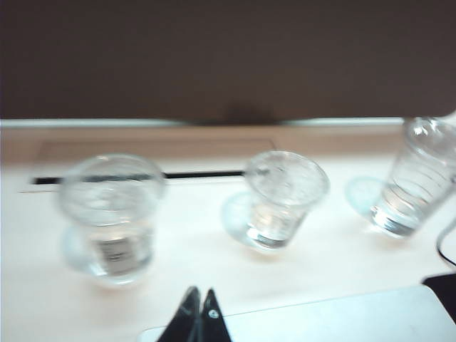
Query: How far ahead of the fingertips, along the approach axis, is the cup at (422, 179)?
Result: ~26.8 cm
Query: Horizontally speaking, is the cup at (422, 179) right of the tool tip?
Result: Yep
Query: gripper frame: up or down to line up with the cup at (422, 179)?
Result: Down
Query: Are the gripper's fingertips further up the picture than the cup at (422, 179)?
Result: Nope
